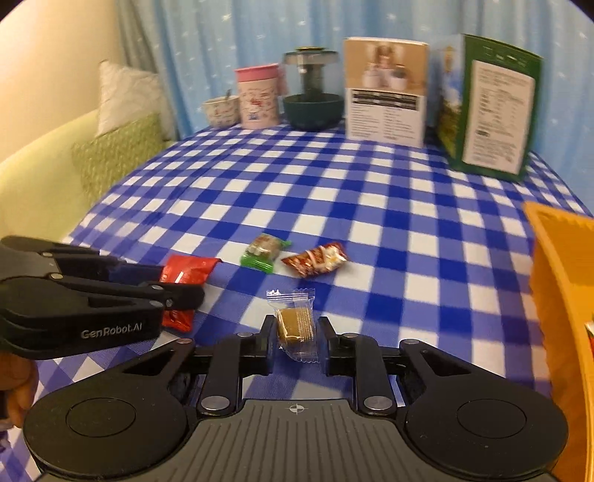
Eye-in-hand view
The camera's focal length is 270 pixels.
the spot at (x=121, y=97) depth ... 894 millimeters
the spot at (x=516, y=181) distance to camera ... 311 millimeters
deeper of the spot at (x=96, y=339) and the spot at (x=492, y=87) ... the spot at (x=492, y=87)
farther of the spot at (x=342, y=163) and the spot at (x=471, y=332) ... the spot at (x=342, y=163)
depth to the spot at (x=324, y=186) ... 324 millimeters
